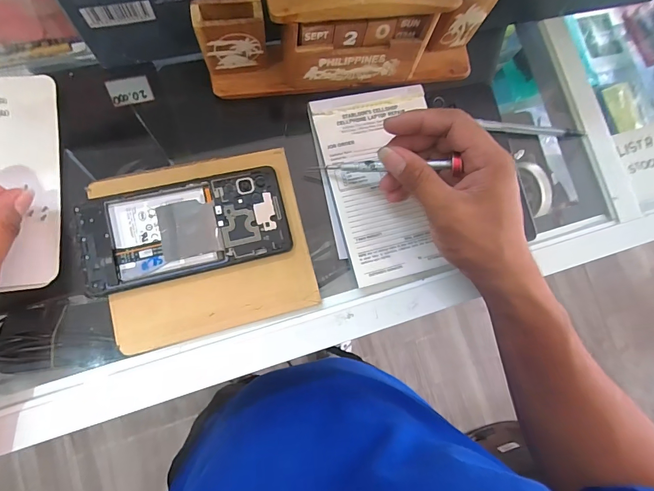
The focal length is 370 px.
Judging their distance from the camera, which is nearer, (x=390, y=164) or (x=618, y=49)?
(x=390, y=164)

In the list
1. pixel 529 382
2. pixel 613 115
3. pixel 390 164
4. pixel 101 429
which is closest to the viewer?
pixel 390 164

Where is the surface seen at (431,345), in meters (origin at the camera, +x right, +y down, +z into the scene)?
(0.397, 0.383, 1.417)

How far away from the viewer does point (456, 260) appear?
0.28 m

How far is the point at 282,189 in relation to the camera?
1.011ft

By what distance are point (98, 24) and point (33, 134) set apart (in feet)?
0.33

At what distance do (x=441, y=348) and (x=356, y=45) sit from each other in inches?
51.61

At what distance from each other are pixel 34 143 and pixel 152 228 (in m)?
0.12

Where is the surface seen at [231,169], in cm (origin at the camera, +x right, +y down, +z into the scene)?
(-7.8, -6.2, 30.5)

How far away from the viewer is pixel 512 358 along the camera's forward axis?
0.31 metres

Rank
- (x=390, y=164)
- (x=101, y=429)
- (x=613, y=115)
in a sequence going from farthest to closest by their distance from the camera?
1. (x=101, y=429)
2. (x=613, y=115)
3. (x=390, y=164)

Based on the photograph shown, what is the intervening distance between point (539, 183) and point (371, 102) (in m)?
0.31

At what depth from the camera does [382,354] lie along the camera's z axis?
4.471 ft

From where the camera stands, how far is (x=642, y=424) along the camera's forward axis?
296 mm

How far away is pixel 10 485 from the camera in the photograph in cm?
114.5

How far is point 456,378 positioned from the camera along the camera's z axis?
140.1 centimetres

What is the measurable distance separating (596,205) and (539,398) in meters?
0.20

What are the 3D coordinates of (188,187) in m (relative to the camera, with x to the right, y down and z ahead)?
(-0.110, -0.046, 0.296)

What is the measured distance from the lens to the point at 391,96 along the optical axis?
1.096ft

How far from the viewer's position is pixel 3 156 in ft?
0.94

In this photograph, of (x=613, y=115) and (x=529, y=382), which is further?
(x=613, y=115)

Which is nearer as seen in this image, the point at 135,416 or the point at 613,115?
the point at 613,115

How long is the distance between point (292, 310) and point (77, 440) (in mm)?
1359
